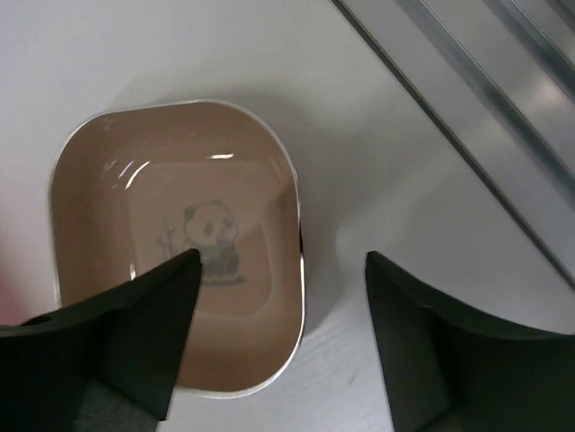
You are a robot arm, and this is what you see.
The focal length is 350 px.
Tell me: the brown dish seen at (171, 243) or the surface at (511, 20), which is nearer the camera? That would be the surface at (511, 20).
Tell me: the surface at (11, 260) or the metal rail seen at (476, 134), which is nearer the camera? That would be the metal rail seen at (476, 134).
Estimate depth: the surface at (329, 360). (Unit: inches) I'd estimate 7.6 in.
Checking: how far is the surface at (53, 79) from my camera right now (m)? Around 0.228 m.
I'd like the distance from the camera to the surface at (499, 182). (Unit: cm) Its depth is about 16.7 cm.
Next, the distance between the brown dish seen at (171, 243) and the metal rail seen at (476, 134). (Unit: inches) 6.9 in
